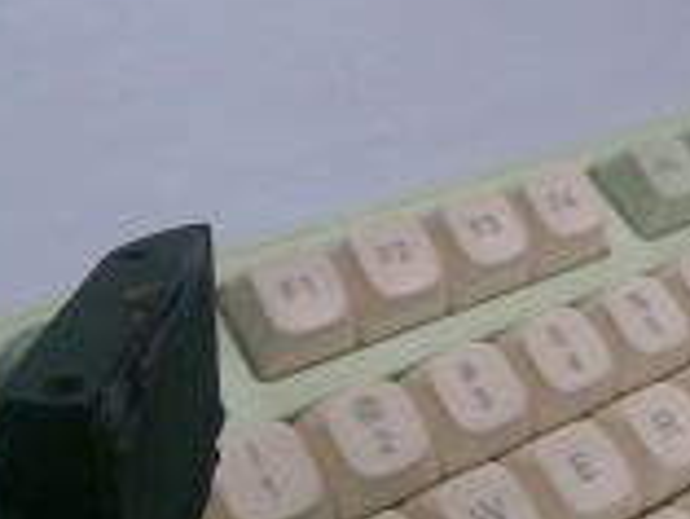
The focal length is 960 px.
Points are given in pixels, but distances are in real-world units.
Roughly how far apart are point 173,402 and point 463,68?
0.204 m

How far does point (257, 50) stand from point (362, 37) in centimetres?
3.2

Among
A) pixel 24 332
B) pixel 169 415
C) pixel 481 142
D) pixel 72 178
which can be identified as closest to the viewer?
pixel 169 415

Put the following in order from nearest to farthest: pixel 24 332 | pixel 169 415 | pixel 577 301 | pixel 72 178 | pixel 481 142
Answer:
pixel 169 415 → pixel 24 332 → pixel 577 301 → pixel 72 178 → pixel 481 142

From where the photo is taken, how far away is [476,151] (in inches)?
9.72

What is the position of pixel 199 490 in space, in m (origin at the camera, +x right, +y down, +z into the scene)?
(-0.014, 0.022, 0.092)

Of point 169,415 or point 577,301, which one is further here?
point 577,301

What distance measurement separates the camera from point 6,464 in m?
0.072

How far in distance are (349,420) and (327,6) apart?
169 mm

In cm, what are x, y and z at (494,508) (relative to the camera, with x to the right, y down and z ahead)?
(2.2, 3.7, 14.1)

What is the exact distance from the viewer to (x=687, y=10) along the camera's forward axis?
12.34 inches

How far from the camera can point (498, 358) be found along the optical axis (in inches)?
6.11

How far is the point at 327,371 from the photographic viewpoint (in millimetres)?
156

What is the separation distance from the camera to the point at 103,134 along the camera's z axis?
23.0 centimetres

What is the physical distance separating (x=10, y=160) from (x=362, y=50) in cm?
10.1

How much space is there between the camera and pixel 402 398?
0.481 ft

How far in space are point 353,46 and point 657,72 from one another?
3.67 inches

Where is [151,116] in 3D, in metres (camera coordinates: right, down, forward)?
(-0.047, -0.035, 0.236)

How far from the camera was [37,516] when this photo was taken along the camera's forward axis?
0.071m

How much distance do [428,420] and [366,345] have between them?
0.73 inches

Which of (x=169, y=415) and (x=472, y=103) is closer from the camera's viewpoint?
(x=169, y=415)

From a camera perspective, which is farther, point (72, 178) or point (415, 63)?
point (415, 63)

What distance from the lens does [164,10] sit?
0.267m
